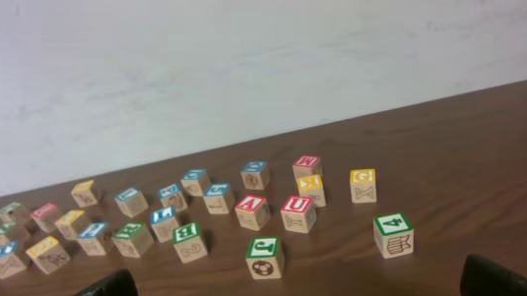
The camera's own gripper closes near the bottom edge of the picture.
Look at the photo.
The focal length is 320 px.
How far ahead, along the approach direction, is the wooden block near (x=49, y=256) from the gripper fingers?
I'd say 23.9 centimeters.
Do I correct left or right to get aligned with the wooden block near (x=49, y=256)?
The wooden block near (x=49, y=256)? left.
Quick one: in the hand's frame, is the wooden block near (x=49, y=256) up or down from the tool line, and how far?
You'd move 18.1 centimeters down.
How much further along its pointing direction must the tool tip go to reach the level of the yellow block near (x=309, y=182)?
The yellow block near (x=309, y=182) is 29.1 centimeters ahead.
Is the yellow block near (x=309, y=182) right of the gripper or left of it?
My answer: right.
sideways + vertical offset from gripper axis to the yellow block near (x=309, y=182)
Move the gripper 2.2 centimeters right and 10.4 centimeters down.
